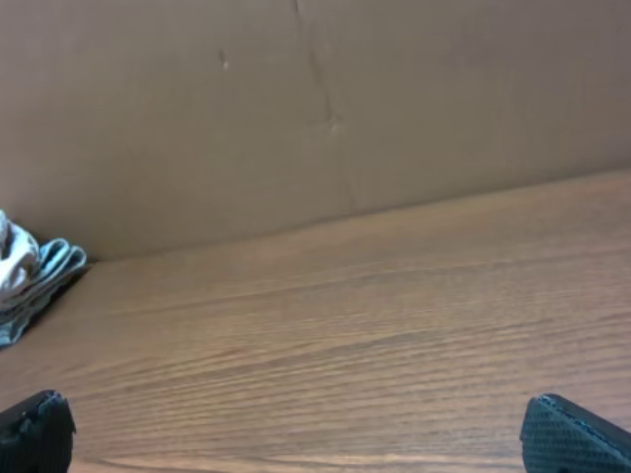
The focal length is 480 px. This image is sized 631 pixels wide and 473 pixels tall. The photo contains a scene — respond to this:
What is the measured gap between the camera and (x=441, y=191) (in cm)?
61.8

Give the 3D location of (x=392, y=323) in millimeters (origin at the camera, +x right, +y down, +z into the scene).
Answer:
(66, 76, 422)

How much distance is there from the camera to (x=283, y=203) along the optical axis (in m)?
0.659

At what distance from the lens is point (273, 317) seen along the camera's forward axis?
0.484 m

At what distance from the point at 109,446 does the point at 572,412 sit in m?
0.387

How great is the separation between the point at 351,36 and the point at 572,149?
0.933 ft

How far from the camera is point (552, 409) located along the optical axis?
0.284 ft

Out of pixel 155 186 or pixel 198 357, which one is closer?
pixel 198 357

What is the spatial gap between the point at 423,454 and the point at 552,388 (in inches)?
3.79

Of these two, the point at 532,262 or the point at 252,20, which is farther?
the point at 252,20

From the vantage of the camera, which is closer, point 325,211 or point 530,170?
point 530,170

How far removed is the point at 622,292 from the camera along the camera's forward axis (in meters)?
0.380

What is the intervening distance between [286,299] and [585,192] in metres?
0.345

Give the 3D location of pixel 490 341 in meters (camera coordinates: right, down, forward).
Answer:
(0.133, 0.080, 0.371)

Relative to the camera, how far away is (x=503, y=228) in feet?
1.697

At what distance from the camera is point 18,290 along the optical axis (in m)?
0.591

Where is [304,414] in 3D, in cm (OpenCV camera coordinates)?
(-0.9, 13.2, 35.5)

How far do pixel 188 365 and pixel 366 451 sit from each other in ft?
0.676

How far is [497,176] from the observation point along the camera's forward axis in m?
0.597

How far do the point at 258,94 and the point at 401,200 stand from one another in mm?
224

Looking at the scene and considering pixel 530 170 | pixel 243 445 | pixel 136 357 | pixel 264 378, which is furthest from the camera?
pixel 530 170

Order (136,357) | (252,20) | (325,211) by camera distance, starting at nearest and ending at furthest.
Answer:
(136,357)
(252,20)
(325,211)

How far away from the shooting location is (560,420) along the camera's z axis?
84 millimetres
